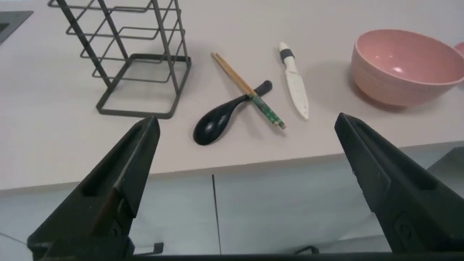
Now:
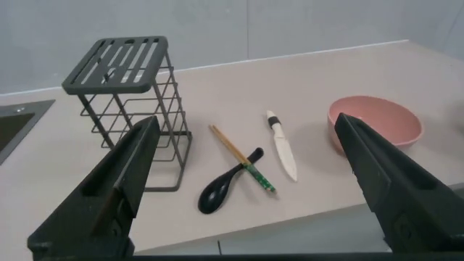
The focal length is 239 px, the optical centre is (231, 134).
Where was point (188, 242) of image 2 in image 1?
[179, 172]
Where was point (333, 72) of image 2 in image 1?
[359, 9]
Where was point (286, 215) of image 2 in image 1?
[293, 154]
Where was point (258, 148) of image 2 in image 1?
[266, 81]
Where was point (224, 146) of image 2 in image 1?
[227, 75]
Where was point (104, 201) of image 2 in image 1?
on the gripper
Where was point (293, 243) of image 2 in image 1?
[292, 186]
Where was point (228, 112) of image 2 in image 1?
[235, 40]
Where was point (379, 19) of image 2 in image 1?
out of view
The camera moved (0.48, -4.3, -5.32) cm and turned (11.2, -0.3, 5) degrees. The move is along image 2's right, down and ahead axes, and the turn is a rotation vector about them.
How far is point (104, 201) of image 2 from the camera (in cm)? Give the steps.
In image 1: it moves with the camera, so can't triangulate
Estimated depth ≈ 7.5 cm
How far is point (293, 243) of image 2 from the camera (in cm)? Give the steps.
In image 1: (292, 186)
Lens distortion: small
With the camera's turn undone = (292, 186) rotated by (-11.2, 0.3, -5) degrees = (304, 232)
Parallax in x = 304 - 293 = 11 px
Pixels from centre = 304 - 231 = 73 px
Depth = (focal length · move right - pixels from centre · move ahead) / parallax = (239 · 0.48 - 73 · (-5.32)) / 11 = (114.72 - (-388.36)) / 11 = 503.08 / 11 = 45.7 cm
